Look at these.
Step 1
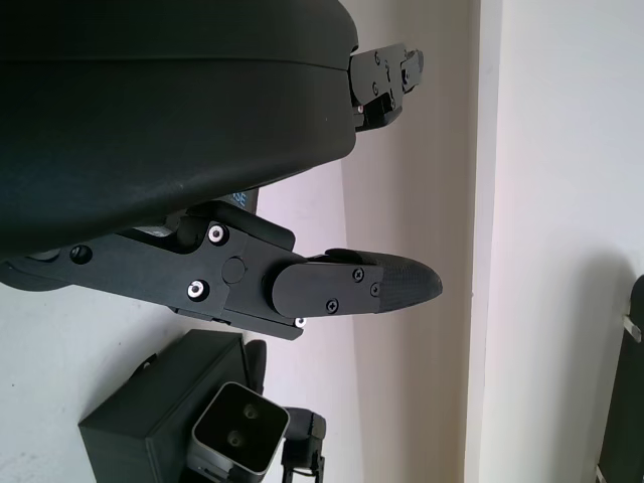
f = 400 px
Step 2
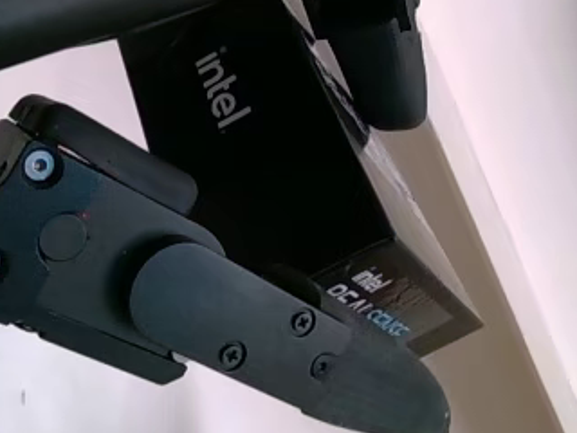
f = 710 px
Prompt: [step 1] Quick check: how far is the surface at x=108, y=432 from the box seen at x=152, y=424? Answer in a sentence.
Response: That's roughly 17 millimetres.

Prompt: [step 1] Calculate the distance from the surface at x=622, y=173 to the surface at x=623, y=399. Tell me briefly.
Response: Estimated: 319 millimetres.

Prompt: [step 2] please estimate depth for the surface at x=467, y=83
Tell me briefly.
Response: Close to 554 millimetres.

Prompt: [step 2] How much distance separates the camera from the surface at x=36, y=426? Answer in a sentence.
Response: I'd estimate 283 millimetres.

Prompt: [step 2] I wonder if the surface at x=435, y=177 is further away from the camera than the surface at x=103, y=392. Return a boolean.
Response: true

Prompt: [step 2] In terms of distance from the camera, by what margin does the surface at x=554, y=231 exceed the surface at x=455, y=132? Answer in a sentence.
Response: Depth difference is 88 millimetres.

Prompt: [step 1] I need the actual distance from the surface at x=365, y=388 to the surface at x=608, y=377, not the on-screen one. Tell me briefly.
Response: 363 millimetres

